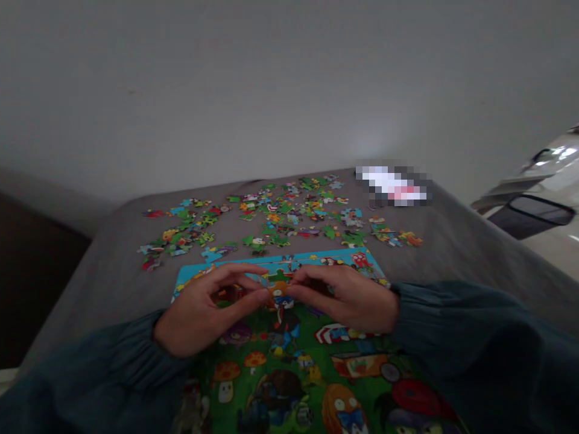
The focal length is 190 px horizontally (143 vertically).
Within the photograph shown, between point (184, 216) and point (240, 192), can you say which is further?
point (240, 192)

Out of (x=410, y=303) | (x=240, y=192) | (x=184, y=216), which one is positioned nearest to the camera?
(x=410, y=303)

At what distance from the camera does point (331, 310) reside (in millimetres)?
189

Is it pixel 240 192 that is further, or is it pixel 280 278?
pixel 240 192

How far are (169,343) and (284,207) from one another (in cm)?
30.8

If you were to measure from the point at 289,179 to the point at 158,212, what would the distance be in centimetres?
30.3

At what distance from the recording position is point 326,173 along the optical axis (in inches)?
18.86

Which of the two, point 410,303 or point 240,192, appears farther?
point 240,192

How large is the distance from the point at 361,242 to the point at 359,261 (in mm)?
46

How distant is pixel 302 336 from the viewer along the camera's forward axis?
225 millimetres

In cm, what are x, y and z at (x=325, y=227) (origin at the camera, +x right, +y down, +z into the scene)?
(6.5, 2.7, 35.7)

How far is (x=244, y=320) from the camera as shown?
23.7cm

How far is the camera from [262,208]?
0.395 m

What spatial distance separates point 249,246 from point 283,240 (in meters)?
0.060

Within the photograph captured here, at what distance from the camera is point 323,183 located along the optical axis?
456mm

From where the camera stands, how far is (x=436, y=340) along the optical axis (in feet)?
0.539

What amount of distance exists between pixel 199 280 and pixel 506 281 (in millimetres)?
394

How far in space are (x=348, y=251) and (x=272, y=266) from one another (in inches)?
4.97

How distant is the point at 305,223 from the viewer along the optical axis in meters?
0.365

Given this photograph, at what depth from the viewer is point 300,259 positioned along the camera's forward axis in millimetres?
307

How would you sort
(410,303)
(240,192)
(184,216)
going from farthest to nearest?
(240,192)
(184,216)
(410,303)

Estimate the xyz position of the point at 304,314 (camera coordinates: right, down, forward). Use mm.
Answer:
(18, 165, 245)

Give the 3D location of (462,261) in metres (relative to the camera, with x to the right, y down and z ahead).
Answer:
(0.258, 0.090, 0.307)
